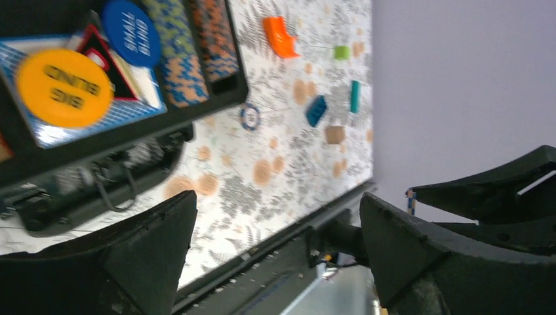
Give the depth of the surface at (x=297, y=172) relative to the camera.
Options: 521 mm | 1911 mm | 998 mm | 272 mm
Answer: 521 mm
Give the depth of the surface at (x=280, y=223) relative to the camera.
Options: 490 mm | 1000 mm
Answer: 490 mm
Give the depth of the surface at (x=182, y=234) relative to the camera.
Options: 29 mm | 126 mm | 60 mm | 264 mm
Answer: 126 mm
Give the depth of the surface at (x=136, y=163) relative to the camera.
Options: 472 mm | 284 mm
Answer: 284 mm
